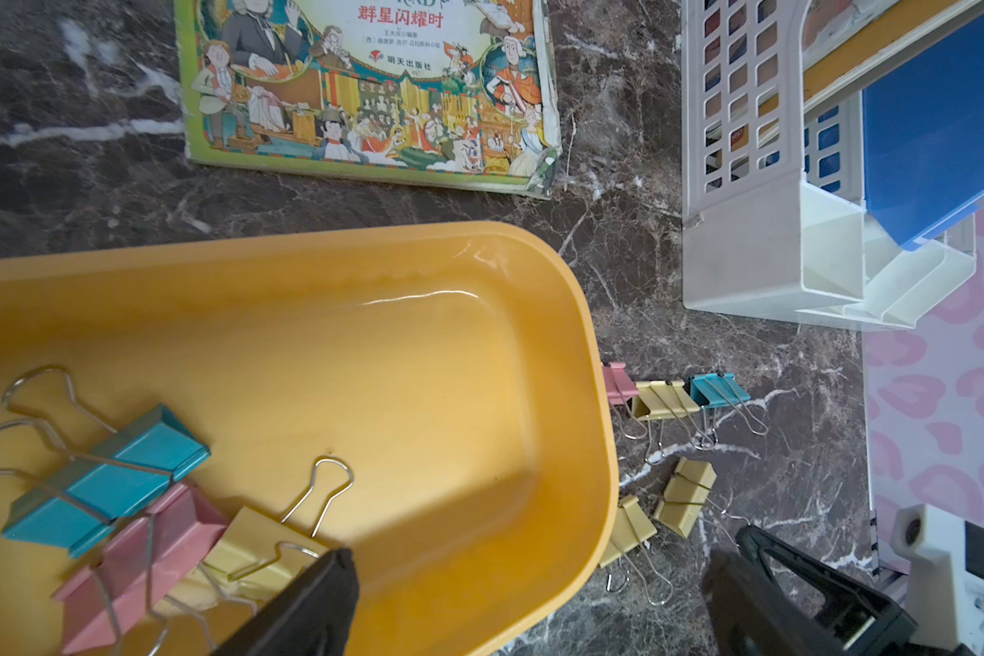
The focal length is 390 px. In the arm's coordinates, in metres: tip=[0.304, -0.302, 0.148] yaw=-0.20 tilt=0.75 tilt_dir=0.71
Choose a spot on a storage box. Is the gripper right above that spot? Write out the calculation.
Storage box: at (408, 375)
Where the gripper would land: (406, 475)
Offset right in the picture ~ -0.001 m
Offset up in the picture ~ 0.050 m
Picture right, in the arm's axes = (cos(yaw), sin(yaw)) = (cos(-0.20), sin(-0.20)) = (0.980, -0.199)
Picture up, in the arm's axes = (-sin(yaw), cos(yaw)) = (0.199, 0.980)
Move = offset right * picture right + offset up * picture up = -0.001 * (0.980, -0.199) + 0.050 * (0.199, 0.980) = (0.009, 0.049) m
New position = tip + move = (0.304, -0.302) + (0.009, 0.049) = (0.313, -0.253) m
Distance to move = sqrt(0.009**2 + 0.049**2) = 0.050 m
Lined up (within 0.02 m)? 0.050 >= 0.02, so no
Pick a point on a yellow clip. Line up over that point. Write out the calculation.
Yellow clip: at (251, 542)
Where the gripper would land: (406, 475)
Offset right in the picture ~ -0.065 m
Offset up in the picture ~ -0.016 m
Picture right, in the arm's axes = (cos(yaw), sin(yaw)) = (cos(-0.20), sin(-0.20)) = (0.980, -0.199)
Picture up, in the arm's axes = (-sin(yaw), cos(yaw)) = (0.199, 0.980)
Move = offset right * picture right + offset up * picture up = -0.065 * (0.980, -0.199) + (-0.016) * (0.199, 0.980) = (-0.067, -0.003) m
New position = tip + move = (0.304, -0.302) + (-0.067, -0.003) = (0.237, -0.305) m
Distance to move = sqrt((-0.067)**2 + (-0.003)**2) = 0.067 m
Lined up already (within 0.02 m)? 0.067 >= 0.02, so no
